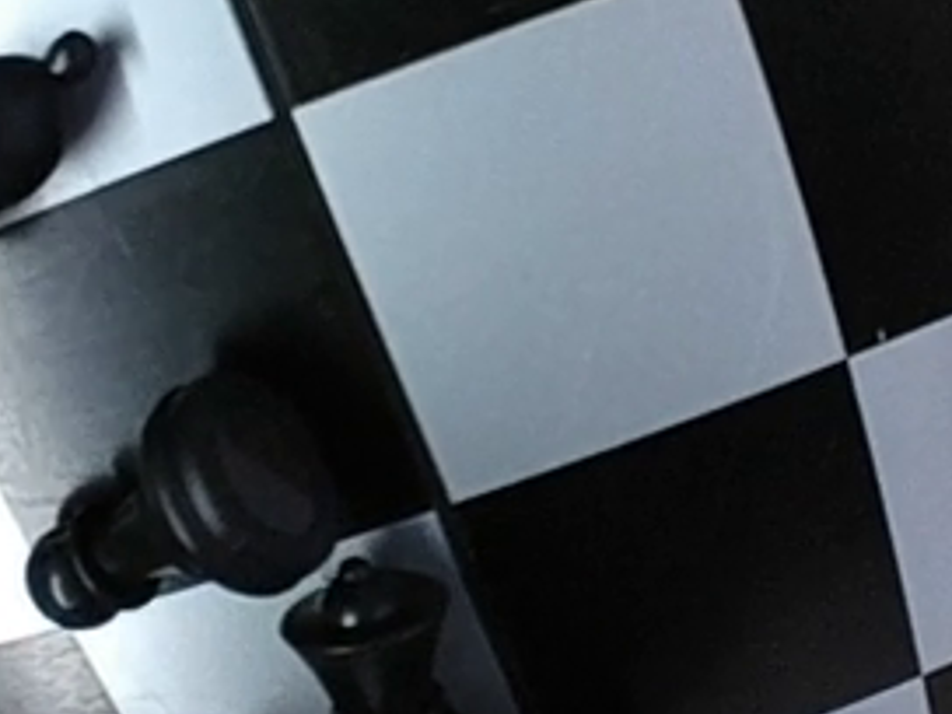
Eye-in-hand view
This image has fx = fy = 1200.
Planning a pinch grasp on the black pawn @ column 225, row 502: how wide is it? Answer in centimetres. Roughly 1.2 centimeters.
